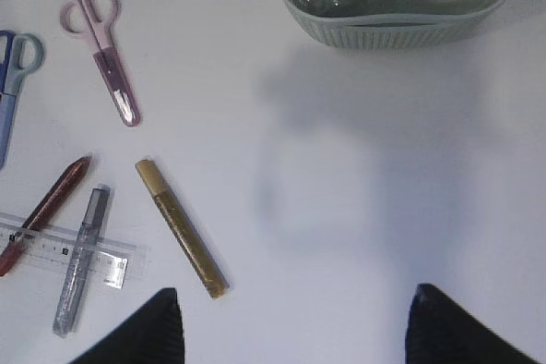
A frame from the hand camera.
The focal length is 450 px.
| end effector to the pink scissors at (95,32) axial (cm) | 32.2 |
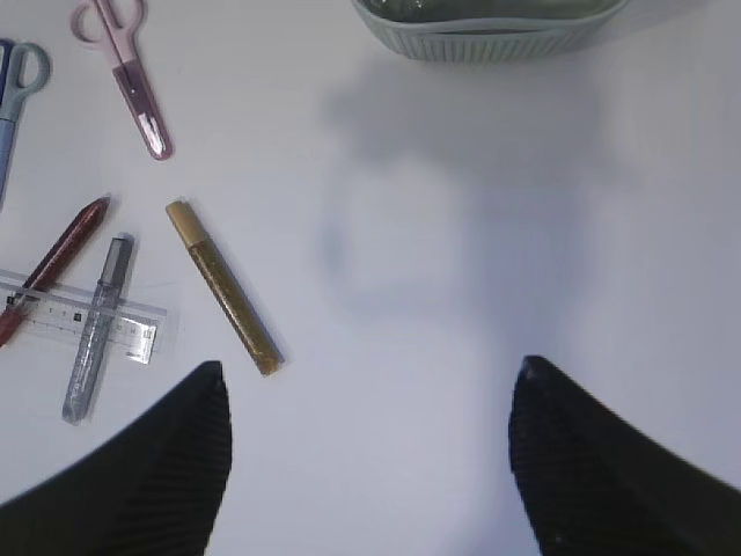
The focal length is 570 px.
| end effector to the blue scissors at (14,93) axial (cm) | 31.6 |
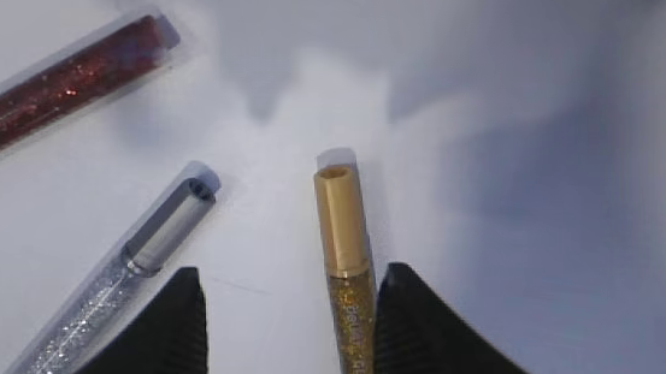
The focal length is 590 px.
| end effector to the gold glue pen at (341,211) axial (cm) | 5.3 |
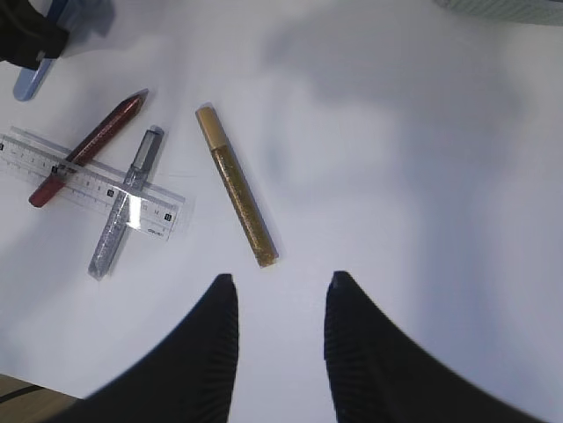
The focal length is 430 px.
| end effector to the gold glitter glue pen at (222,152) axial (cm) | 20.9 |
